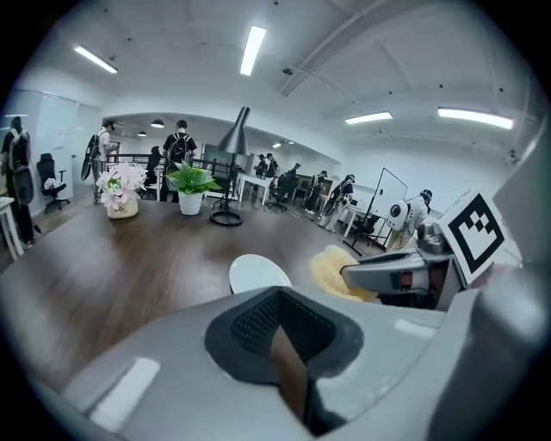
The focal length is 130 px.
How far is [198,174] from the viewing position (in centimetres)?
44.5

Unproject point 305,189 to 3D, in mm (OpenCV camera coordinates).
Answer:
(937, -1150, 4303)

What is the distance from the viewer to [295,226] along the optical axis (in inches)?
26.39

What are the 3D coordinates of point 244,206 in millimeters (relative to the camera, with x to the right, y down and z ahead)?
(-881, -434, 3345)

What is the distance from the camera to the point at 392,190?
2.035m

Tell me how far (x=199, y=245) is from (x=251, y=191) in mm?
4573

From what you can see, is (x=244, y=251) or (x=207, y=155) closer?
(x=244, y=251)

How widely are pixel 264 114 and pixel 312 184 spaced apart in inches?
100.50

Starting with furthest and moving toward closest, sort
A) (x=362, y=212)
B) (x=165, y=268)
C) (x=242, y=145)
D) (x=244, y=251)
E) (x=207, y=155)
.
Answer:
(x=207, y=155) > (x=362, y=212) > (x=242, y=145) > (x=244, y=251) > (x=165, y=268)

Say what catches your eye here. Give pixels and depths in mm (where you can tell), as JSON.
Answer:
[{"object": "plate", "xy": [257, 275]}, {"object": "scrubber", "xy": [331, 270], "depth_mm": 157}]

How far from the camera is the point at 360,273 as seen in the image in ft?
0.437

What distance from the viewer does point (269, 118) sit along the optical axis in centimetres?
295.6

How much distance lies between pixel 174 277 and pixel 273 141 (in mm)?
4824

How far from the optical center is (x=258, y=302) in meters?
0.076

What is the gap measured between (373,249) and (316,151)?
331.1 centimetres

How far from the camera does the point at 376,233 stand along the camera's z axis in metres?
3.036

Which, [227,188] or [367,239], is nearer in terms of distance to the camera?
[227,188]

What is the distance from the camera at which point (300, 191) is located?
433.4 cm
